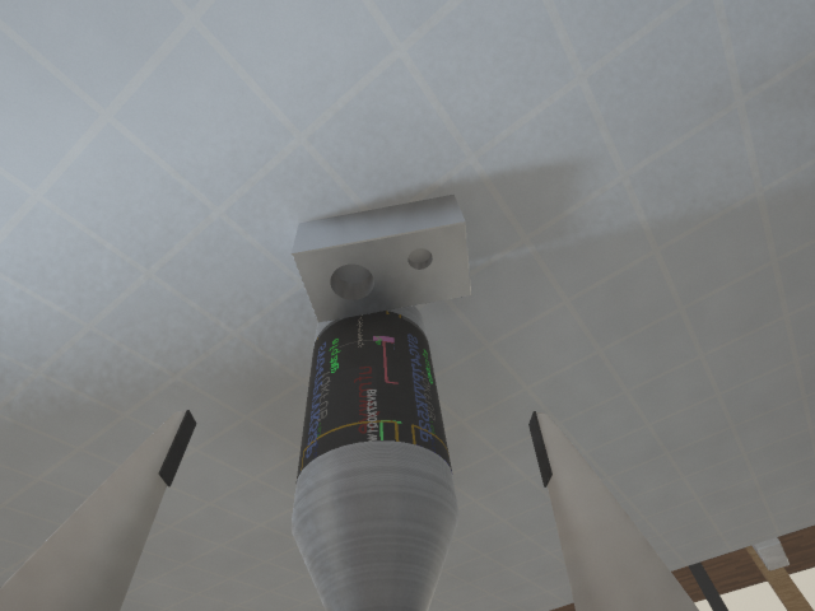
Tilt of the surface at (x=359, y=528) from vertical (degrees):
29
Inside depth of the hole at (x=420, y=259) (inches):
0.2
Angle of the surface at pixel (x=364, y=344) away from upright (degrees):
0
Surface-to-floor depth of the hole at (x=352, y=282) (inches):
0.5
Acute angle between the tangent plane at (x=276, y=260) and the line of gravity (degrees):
90
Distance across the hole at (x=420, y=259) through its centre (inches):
0.4
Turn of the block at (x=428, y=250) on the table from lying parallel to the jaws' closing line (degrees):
10
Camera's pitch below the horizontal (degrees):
52
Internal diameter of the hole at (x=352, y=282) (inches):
0.7
